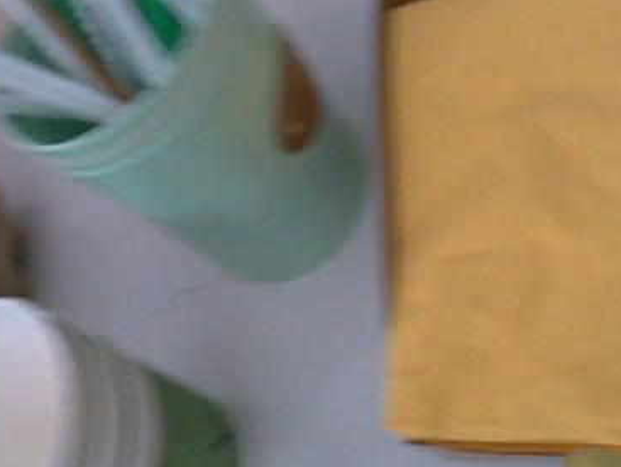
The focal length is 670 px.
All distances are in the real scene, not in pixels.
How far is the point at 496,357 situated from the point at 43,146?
17.8 centimetres

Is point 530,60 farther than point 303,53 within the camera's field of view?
No

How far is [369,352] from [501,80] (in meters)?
0.133

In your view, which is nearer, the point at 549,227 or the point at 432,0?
the point at 549,227

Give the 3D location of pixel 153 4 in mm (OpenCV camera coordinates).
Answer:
(-61, -89, 253)

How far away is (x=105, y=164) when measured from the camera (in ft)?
0.762

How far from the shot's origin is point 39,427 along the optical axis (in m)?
0.207

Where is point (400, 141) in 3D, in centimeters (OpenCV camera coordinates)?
(3.8, -4.0, 29.4)

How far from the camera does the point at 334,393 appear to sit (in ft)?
1.037

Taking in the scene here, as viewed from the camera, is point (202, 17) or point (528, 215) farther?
point (528, 215)

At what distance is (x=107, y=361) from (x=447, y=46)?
0.650 ft

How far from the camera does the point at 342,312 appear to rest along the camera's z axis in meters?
0.329

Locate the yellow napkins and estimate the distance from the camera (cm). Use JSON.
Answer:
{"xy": [577, 207], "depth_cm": 26.2}

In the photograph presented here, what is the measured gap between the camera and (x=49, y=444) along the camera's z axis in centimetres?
20.3

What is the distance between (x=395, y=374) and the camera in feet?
0.806

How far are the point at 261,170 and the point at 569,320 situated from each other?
4.94 inches

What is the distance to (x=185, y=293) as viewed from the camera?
37.1 centimetres

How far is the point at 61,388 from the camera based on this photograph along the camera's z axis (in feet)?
0.685
